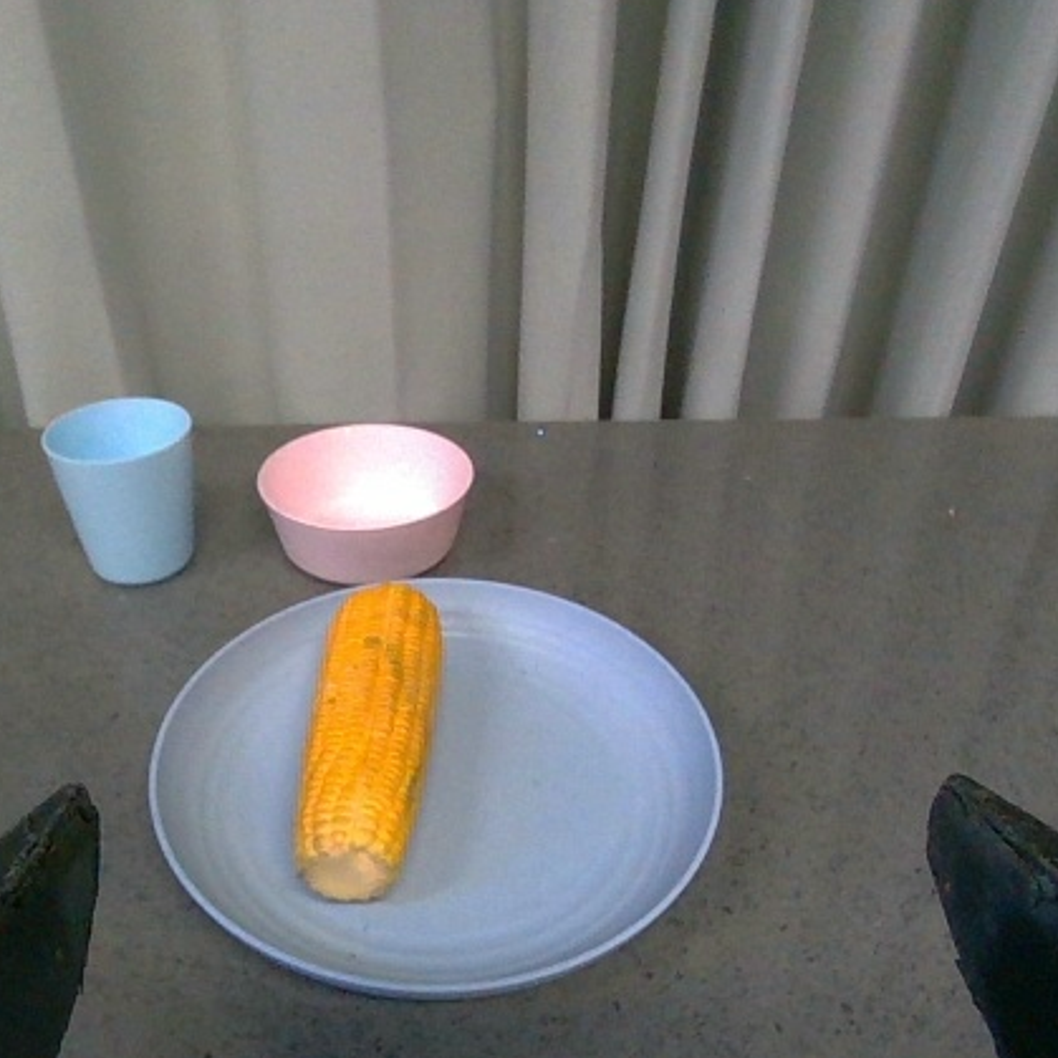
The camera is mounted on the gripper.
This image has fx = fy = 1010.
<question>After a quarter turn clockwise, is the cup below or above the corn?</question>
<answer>Above.</answer>
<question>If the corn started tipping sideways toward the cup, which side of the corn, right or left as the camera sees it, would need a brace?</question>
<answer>Left.</answer>
